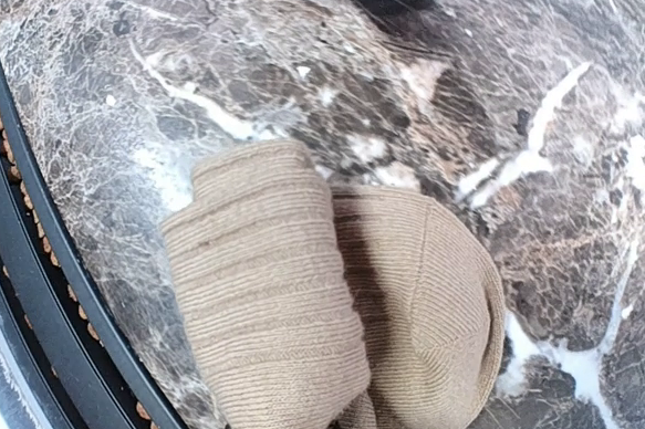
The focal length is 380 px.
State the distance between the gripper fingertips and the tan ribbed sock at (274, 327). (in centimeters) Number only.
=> 4.3
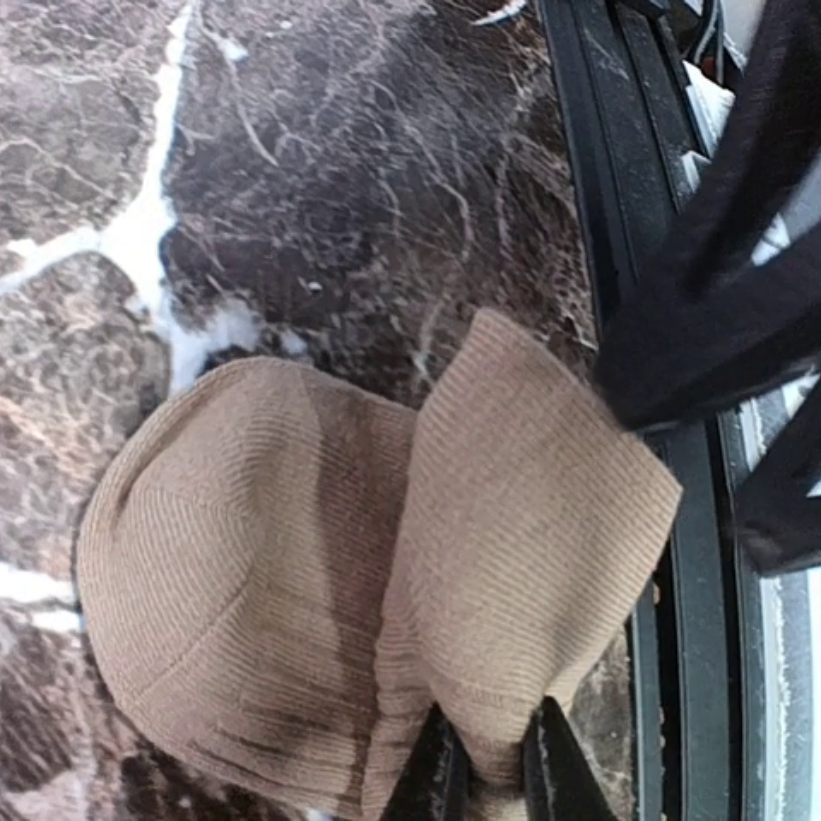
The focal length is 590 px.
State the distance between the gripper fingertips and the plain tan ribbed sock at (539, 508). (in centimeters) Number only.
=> 4.3
